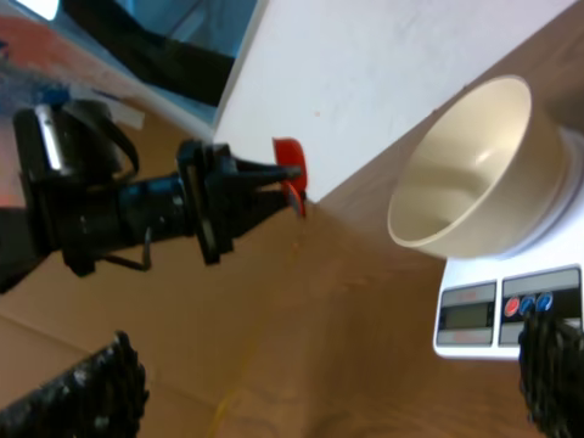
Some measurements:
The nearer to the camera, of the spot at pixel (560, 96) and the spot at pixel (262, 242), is the spot at pixel (560, 96).
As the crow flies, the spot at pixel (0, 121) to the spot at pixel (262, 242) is 66 cm.
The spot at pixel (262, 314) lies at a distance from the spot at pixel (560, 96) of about 81 cm.
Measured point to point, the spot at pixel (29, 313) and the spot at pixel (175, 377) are 35 cm apart.
